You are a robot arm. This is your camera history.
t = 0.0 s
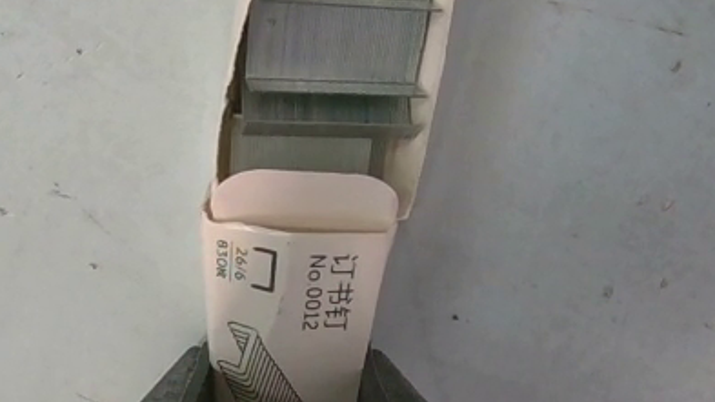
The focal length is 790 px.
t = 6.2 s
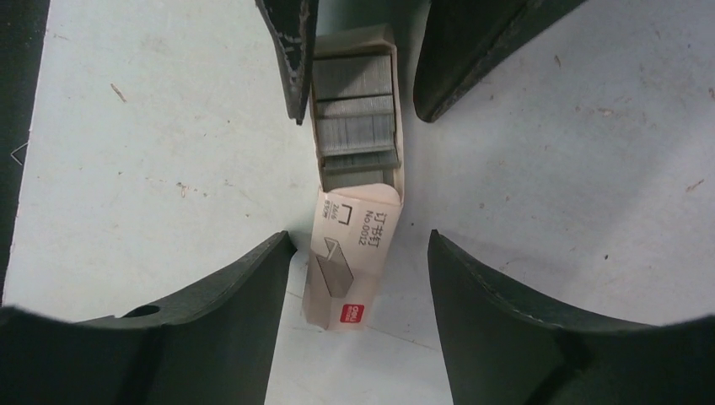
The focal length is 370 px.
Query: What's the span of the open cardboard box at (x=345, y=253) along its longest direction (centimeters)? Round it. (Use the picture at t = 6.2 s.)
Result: The true length of the open cardboard box at (x=345, y=253), not its pixel size, is 11 centimetres.
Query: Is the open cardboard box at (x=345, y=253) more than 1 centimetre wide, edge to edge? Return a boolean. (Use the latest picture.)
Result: true
